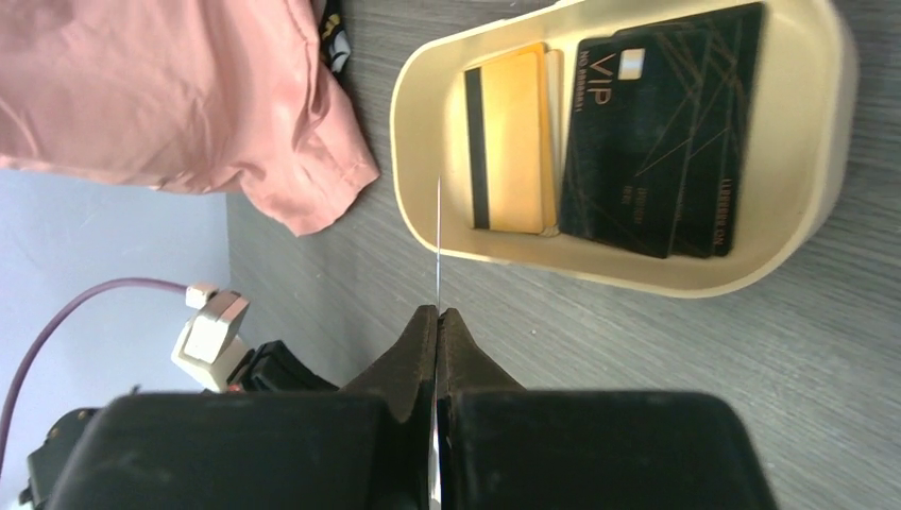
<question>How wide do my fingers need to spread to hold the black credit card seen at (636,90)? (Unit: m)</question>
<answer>It measures about 0.051 m.</answer>
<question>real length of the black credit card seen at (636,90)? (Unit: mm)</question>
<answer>83 mm.</answer>
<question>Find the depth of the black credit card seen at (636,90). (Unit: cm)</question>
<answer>17.9 cm, roughly.</answer>
